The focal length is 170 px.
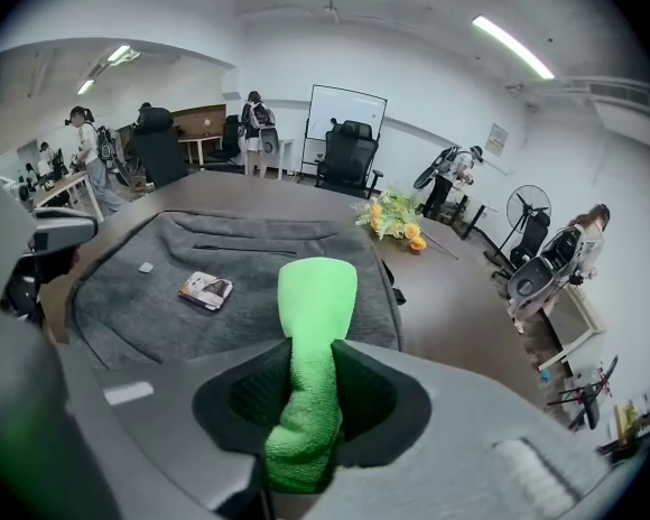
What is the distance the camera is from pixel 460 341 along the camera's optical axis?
23.8 centimetres

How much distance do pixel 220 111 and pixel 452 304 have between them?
4519 mm

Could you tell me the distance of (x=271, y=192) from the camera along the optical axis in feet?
1.789

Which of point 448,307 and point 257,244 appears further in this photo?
point 448,307

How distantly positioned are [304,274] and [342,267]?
28mm

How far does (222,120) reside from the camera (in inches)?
101.01

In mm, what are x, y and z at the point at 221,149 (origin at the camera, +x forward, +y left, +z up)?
(2791, 2142, 2308)

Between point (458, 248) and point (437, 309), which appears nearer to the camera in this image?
point (437, 309)

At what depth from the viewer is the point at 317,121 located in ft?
7.455

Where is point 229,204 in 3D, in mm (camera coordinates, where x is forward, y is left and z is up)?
(437, 278, 162)

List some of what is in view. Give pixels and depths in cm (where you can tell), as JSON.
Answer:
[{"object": "backpack", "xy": [256, 115]}, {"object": "cloth", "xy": [313, 313], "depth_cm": 10.5}]

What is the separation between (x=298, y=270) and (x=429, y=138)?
12.024 feet

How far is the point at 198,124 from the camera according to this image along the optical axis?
2579 millimetres

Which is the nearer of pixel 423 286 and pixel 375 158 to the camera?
pixel 423 286

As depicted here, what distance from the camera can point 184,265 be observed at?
0.209m

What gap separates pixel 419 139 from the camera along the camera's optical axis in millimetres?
2431

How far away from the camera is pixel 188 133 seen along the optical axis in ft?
8.848

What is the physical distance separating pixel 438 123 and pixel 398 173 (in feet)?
3.886
